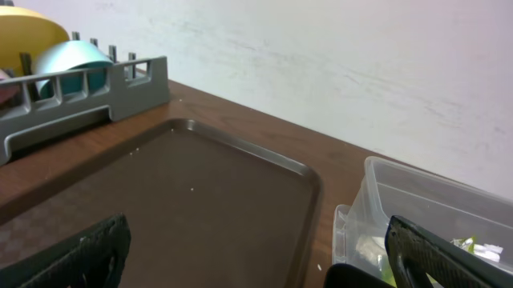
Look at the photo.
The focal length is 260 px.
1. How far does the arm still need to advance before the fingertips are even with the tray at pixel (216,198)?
8.4 inches
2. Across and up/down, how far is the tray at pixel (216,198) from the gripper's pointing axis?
left: 2.0 inches; down: 5.6 inches
